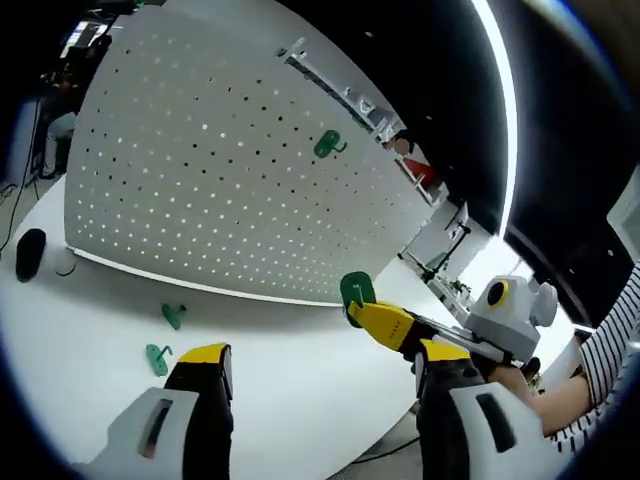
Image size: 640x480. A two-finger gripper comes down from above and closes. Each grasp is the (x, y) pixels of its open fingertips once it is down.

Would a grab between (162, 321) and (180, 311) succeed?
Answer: Yes

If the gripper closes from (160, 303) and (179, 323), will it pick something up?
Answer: No

